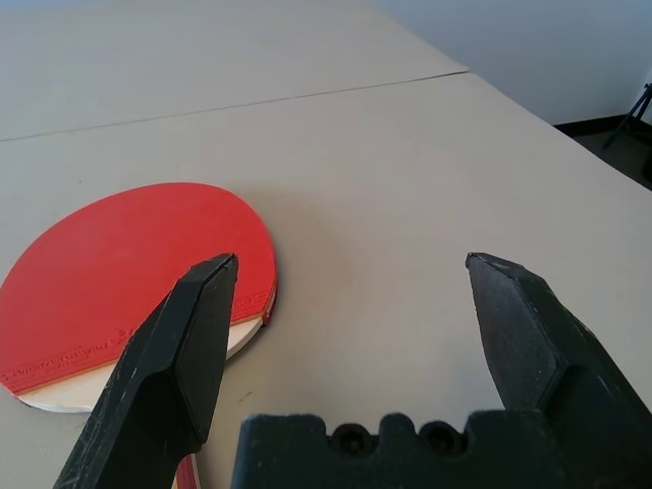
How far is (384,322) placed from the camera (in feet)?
0.639

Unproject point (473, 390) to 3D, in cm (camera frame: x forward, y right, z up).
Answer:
(16.5, 6.3, -6.0)

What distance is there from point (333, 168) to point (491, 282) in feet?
0.691

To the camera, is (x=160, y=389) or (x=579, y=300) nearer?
(x=160, y=389)

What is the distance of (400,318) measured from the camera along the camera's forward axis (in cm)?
19.5

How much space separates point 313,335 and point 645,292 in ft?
0.536

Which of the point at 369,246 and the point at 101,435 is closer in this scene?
the point at 101,435

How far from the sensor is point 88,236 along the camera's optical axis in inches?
9.72

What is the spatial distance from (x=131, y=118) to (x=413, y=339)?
363mm

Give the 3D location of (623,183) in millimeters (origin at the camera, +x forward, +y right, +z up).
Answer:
(261, 200, 40)

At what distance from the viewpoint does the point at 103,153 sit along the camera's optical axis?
350 millimetres

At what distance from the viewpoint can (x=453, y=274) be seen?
0.214 m

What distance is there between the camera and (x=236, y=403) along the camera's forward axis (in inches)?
6.71

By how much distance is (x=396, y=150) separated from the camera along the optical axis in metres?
0.318

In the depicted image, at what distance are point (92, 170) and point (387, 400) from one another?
299 millimetres

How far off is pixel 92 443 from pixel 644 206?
0.300 metres

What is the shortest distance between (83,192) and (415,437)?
12.65 inches

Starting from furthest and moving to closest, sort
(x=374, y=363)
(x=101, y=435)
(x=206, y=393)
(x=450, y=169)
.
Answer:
1. (x=450, y=169)
2. (x=374, y=363)
3. (x=206, y=393)
4. (x=101, y=435)

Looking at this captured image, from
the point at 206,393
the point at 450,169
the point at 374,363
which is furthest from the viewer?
the point at 450,169

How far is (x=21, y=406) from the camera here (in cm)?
17.6

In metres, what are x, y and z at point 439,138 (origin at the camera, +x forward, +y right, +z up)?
(0.328, 0.098, 0.087)

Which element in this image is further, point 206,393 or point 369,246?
point 369,246

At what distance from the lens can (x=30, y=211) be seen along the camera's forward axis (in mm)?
291
